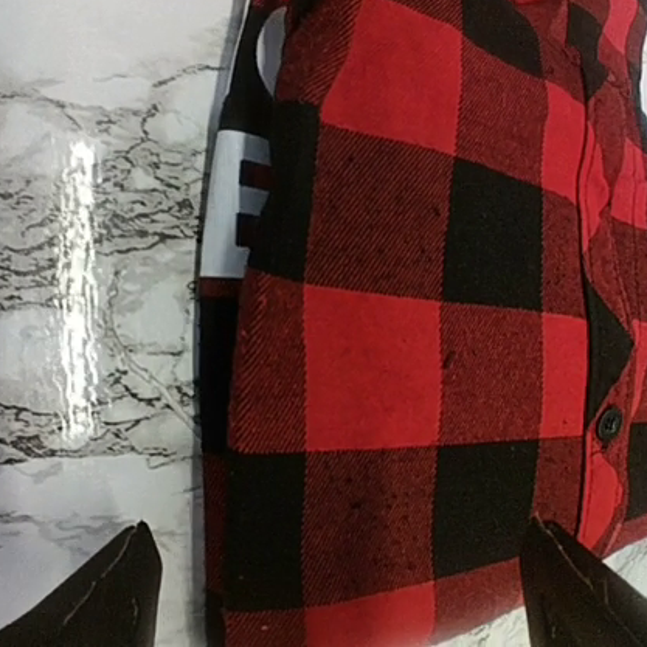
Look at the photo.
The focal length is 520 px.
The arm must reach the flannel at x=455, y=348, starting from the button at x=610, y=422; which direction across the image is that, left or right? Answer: left
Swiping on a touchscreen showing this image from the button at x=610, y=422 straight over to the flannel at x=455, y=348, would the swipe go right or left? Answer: left
